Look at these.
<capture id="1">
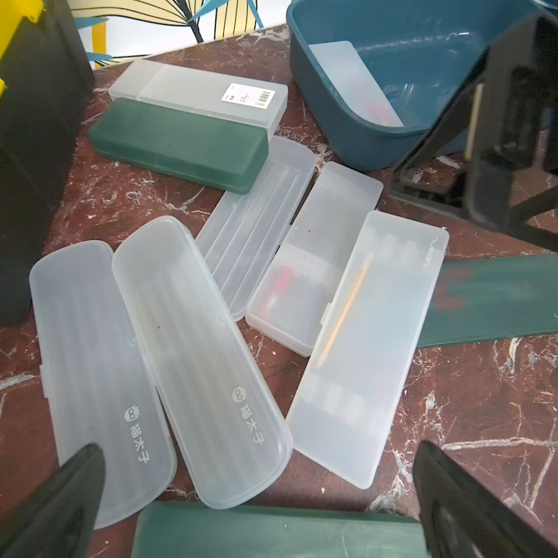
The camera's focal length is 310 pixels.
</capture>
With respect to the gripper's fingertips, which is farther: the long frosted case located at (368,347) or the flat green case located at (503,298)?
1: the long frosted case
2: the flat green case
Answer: 2: the flat green case
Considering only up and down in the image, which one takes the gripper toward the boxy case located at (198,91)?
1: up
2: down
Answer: 1: up
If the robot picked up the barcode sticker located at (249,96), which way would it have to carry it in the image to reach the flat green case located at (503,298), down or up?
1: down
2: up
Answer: 1: down
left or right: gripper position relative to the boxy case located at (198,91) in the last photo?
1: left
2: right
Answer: 2: right
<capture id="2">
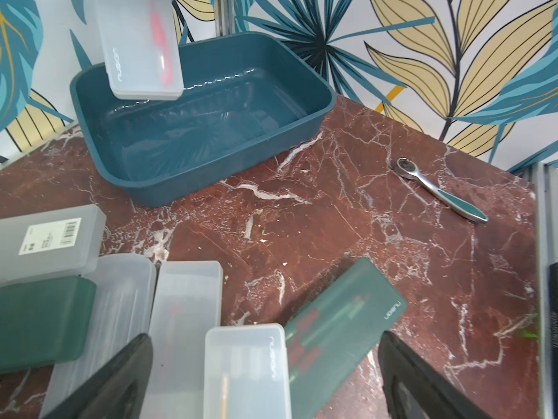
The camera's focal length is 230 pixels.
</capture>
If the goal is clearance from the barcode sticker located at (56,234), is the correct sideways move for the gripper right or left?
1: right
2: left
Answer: 1: right
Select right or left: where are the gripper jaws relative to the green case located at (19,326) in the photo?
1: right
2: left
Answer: 1: right
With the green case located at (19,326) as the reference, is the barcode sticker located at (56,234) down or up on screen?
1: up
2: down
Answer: 1: up
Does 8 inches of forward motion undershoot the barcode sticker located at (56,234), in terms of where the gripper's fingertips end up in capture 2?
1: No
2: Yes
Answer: 1: No
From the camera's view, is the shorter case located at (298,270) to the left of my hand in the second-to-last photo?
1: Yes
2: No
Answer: 2: No
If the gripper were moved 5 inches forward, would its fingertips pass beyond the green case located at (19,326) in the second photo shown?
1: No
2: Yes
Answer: 2: Yes
